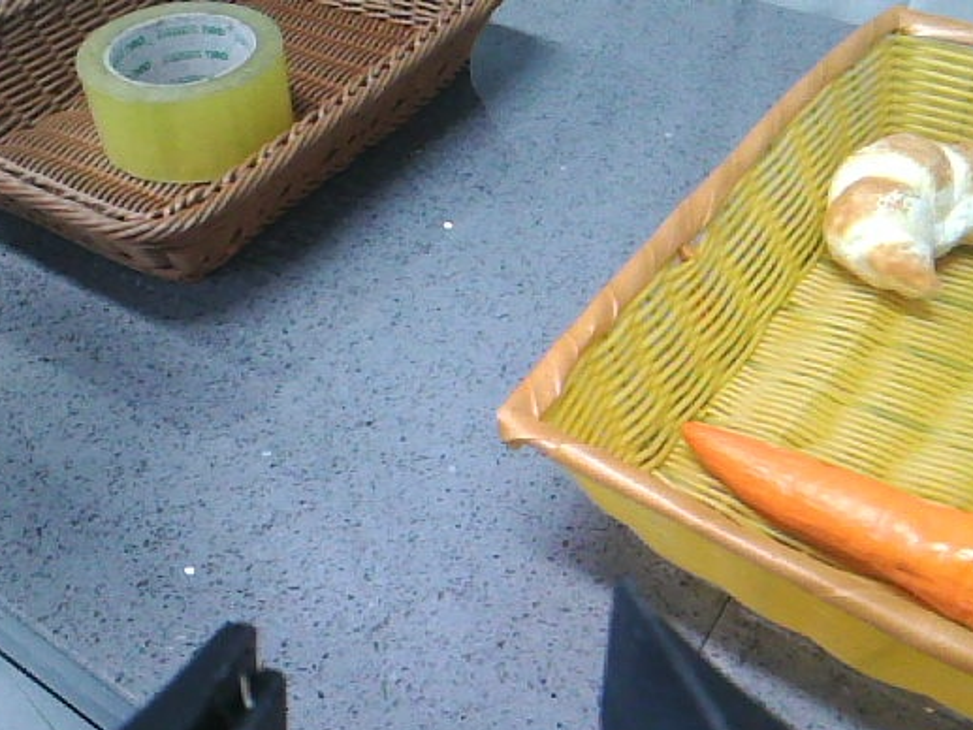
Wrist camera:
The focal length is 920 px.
**Question:** Can you tell me how I should move the hand, sideways, vertically and forward or back, to get to the croissant? Measure in inches.
**Answer:** right 8.5in, then up 0.9in, then forward 13.1in

**Question:** Would you say the carrot is less than 4in from the gripper's fingertips?
**Answer:** no

**Question:** Checking alignment with the yellow basket at x=733, y=324: does the arm go left or right?
**Answer:** right

